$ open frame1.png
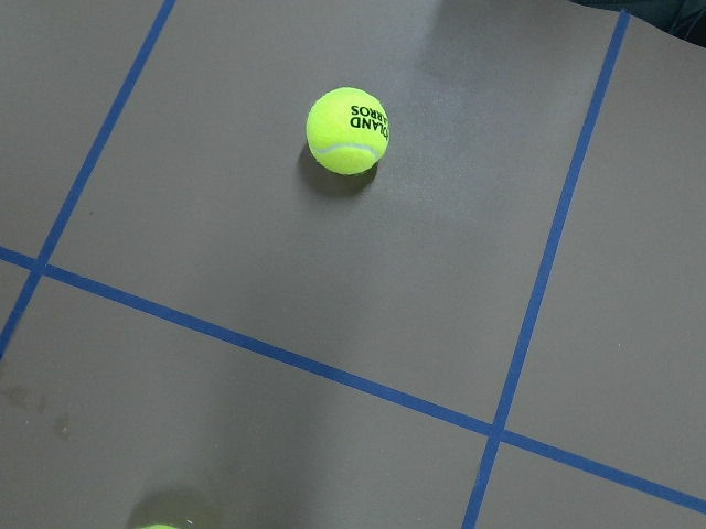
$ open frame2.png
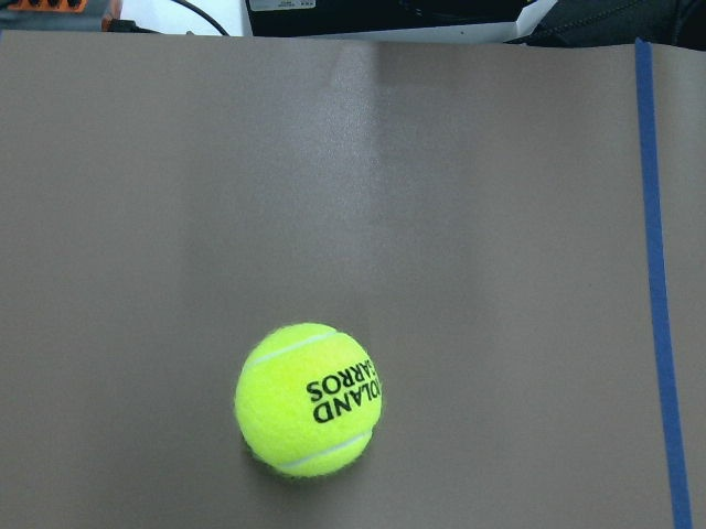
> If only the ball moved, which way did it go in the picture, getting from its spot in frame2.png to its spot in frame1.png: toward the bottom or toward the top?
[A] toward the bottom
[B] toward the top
B
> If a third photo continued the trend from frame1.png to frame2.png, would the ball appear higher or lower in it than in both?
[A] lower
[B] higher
A
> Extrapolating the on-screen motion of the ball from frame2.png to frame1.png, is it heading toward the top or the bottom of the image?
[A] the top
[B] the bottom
A
